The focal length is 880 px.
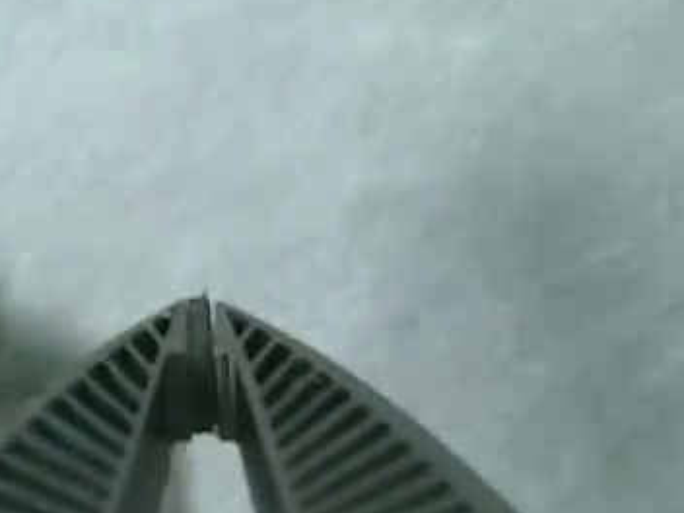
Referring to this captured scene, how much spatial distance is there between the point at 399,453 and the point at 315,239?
0.26 meters

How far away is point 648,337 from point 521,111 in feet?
0.33

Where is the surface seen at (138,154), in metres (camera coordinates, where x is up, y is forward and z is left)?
(0.045, 0.383, 0.090)

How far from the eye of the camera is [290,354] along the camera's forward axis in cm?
11.7

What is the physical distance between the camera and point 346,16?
1.282 feet

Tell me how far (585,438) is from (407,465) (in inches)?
9.35

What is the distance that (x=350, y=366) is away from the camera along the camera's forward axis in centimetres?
33.8

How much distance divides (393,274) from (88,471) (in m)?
0.26

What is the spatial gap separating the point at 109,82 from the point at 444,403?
0.21m

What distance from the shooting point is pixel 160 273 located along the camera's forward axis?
1.186ft

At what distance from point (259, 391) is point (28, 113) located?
1.085ft

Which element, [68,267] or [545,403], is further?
[68,267]

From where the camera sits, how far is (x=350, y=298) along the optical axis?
0.35m

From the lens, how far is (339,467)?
97 mm

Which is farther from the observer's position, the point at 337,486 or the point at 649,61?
the point at 649,61

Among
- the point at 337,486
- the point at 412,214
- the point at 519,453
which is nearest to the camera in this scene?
the point at 337,486

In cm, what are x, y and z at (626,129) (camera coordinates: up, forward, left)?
(5.0, 35.3, -11.1)

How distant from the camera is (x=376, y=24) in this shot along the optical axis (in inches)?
15.22

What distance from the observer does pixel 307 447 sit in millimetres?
100

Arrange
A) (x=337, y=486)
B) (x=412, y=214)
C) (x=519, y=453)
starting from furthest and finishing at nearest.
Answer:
1. (x=412, y=214)
2. (x=519, y=453)
3. (x=337, y=486)

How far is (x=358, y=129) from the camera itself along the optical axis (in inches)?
14.58

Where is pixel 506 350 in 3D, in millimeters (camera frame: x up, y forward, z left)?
(-34, 331, -59)

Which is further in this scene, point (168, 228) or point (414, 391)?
point (168, 228)
